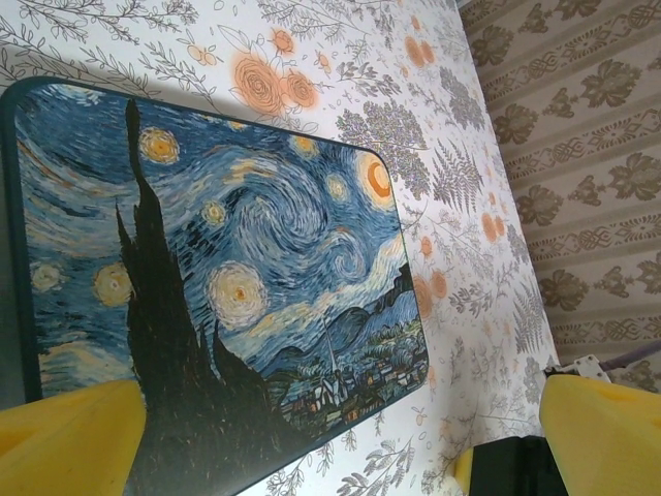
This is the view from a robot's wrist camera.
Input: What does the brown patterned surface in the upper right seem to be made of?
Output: It seems to be made of woven fabric.
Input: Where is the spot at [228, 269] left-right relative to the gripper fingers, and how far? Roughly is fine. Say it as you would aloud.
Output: left: four centimetres
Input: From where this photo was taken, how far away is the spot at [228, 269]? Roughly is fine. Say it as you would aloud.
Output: fourteen centimetres
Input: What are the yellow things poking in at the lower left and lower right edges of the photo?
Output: They are most likely the fingers of the gripper holding the camera.
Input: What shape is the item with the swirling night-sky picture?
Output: A rectangle with rounded corners
